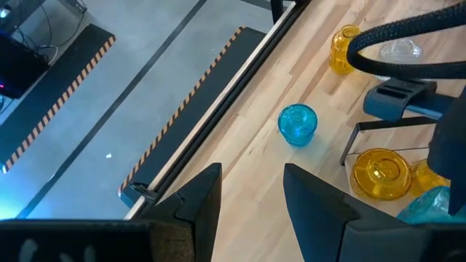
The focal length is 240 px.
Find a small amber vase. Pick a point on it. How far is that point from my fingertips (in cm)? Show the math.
Where the fingertips would meet: pixel (256, 174), depth ≈ 11.0 cm
Small amber vase: pixel (348, 30), depth ≈ 44.4 cm
Forward = object depth − fingertip depth = 44.4 − 11.0 = 33.4 cm
Right of the fingertips ≈ 20.6 cm
Down from the fingertips ≈ -21.4 cm
Straight-line distance = √(forward² + right² + down²) = √(33.4² + 20.6² + (-21.4)²) = 44.7 cm
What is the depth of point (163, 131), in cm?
163.3
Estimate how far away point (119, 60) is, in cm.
205.5
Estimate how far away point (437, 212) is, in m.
0.214
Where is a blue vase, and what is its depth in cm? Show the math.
Position in the image: (298, 116)
Opposite edges: (288, 142), (306, 105)
Size in the image = √((306 − 288)² + (142 − 105)²) = 41 px
Physical size ≈ 7.3 cm
Depth = focal length × physical size / size in the image = 240 × 7.3 / 41 = 42.7 cm
